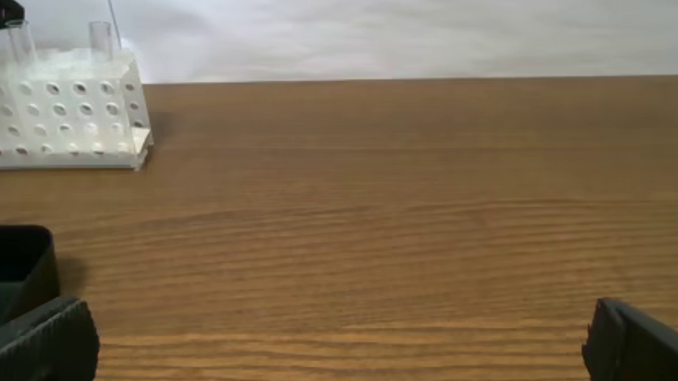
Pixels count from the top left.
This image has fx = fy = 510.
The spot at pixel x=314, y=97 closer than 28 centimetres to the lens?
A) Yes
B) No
B) No
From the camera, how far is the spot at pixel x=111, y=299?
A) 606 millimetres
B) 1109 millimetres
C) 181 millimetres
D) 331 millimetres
D) 331 millimetres
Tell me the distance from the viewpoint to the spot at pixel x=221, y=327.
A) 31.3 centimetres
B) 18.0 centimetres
A) 31.3 centimetres
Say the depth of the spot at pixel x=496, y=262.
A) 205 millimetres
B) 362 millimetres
B) 362 millimetres
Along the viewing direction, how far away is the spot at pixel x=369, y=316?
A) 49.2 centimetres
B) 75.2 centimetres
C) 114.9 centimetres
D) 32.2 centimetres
D) 32.2 centimetres
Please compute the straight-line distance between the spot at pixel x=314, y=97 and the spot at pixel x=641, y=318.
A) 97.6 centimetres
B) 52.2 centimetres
B) 52.2 centimetres
